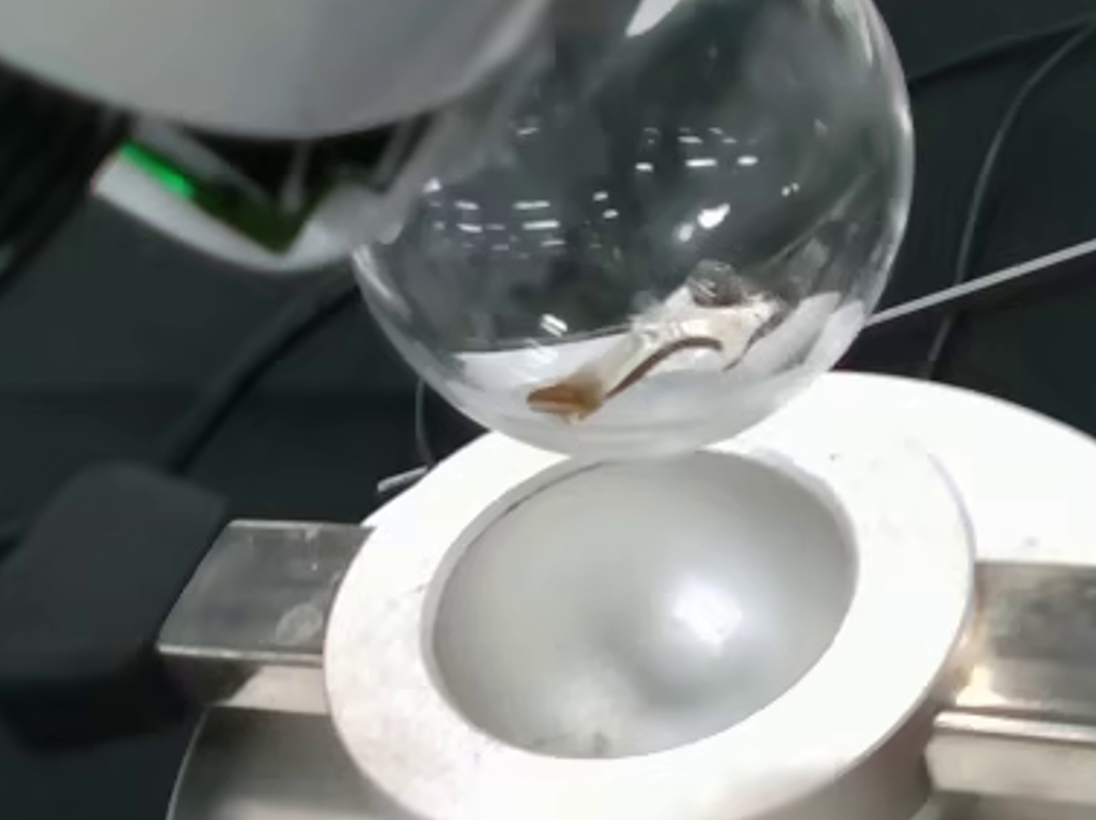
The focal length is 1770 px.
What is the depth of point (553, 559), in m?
0.211
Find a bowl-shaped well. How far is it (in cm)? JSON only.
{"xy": [652, 609], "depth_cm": 20.8}
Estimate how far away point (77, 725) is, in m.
0.229
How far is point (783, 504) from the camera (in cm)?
20.5
